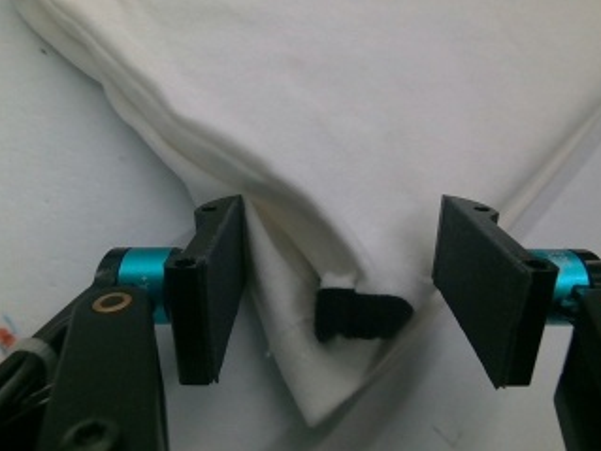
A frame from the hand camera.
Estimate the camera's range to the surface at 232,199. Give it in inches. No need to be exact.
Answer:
4 inches.
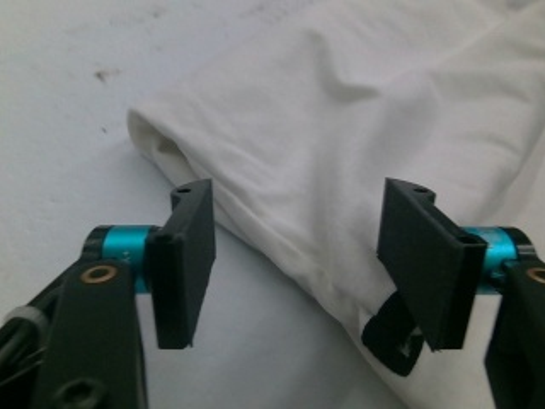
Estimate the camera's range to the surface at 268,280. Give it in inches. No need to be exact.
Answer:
5 inches.
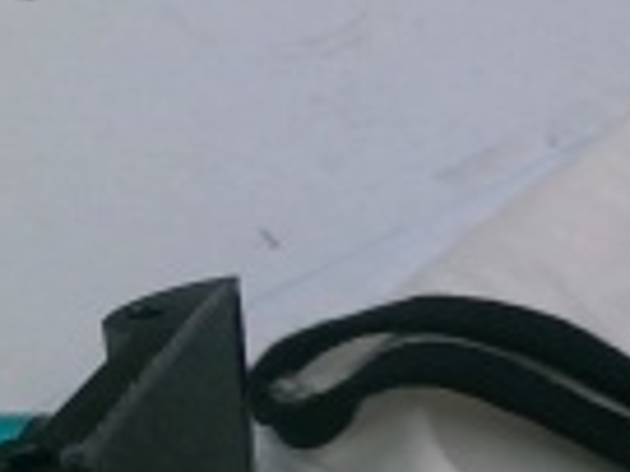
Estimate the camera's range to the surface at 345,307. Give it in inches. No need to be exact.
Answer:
7 inches.
